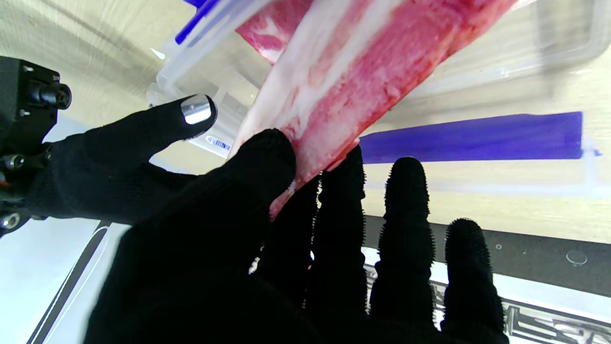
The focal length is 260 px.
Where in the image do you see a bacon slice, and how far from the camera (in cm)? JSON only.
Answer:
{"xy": [353, 80], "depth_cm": 9.3}

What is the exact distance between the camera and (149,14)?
7.31 inches

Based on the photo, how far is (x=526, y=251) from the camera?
0.396 metres

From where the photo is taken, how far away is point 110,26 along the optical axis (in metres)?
0.213

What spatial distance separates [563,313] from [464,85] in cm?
37.6

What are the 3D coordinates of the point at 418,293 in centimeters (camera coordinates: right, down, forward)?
(4.3, 5.0, 10.7)

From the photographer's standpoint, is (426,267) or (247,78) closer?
(426,267)

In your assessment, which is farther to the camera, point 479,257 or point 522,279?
point 522,279

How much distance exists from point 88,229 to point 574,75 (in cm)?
126.7

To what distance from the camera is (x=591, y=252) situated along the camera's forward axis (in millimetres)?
353

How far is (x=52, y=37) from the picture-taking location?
0.261 meters

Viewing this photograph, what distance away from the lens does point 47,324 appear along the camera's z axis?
0.831 m

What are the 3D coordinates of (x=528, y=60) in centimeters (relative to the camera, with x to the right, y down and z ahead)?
(10.8, -5.6, 12.8)

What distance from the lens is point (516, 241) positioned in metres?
0.411

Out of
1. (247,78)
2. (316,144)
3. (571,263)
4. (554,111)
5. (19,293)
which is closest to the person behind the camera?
(316,144)

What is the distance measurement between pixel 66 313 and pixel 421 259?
4.089 feet

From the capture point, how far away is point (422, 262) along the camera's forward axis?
0.114 meters

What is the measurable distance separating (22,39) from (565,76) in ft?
1.639
